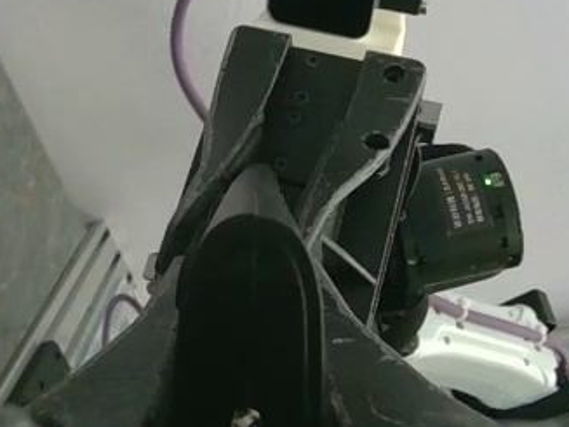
Is it the case that the spot at pixel (357, 124) is closer to the camera than the spot at pixel (4, 9)? (Y/N)
Y.
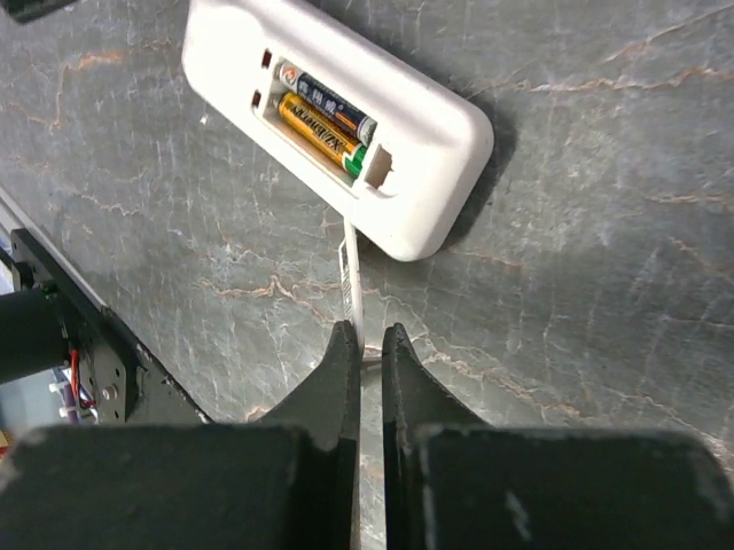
Is it the case that the spot at pixel (40, 56) is closer to the camera than the spot at pixel (28, 405)? (Y/N)
Y.
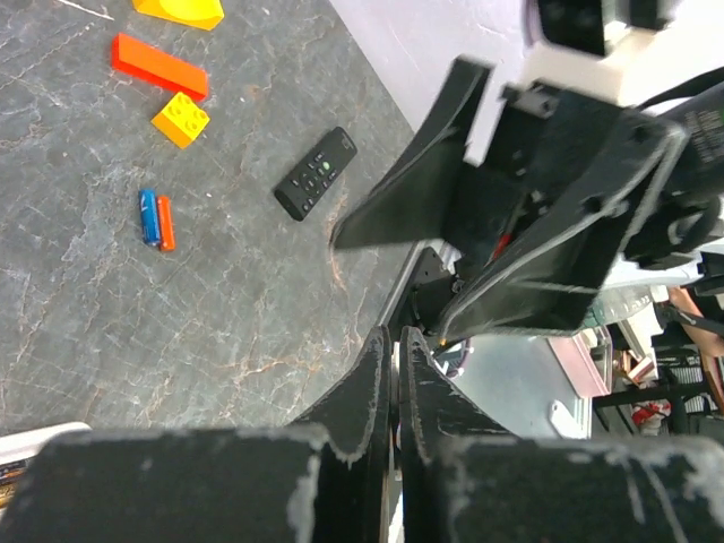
Is it the case that the spot at pixel (437, 227) is closer to the camera than the spot at pixel (209, 410)? (Y/N)
Y.
